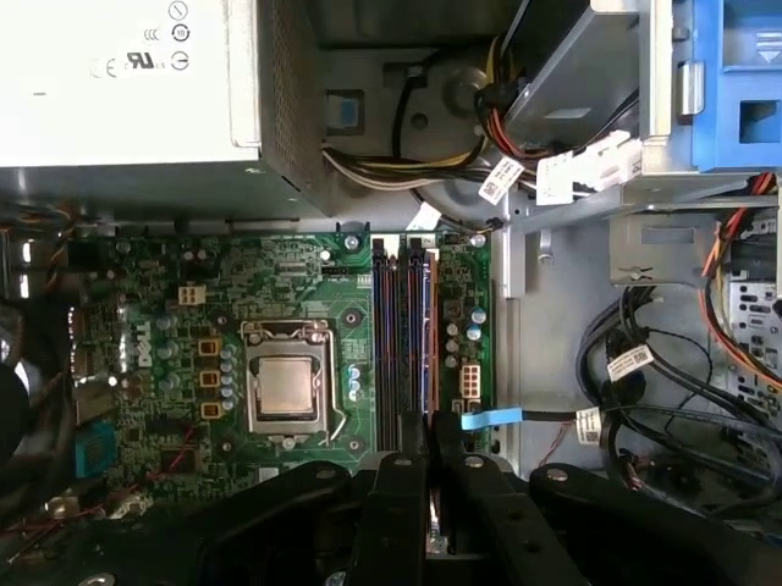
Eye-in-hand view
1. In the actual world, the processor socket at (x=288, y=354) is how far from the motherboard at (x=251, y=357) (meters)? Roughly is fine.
My estimate is 0.02 meters.
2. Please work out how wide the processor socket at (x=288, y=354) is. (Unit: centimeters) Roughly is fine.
Just about 5 centimeters.
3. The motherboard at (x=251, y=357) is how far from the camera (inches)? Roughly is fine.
11 inches from the camera.
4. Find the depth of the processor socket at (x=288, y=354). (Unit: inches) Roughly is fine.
Roughly 11 inches from the viewpoint.
